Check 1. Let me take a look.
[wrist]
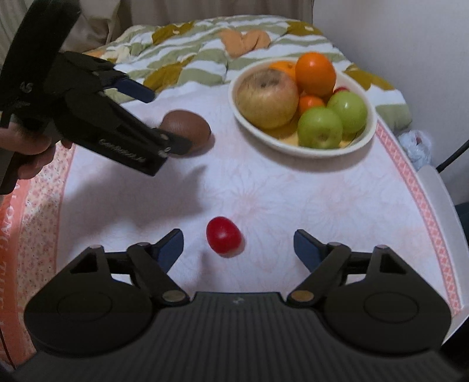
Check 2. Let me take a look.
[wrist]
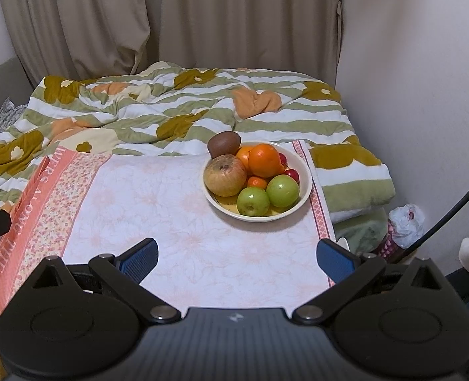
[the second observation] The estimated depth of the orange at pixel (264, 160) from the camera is 16 inches.
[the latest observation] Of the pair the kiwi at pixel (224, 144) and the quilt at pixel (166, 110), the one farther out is the quilt.
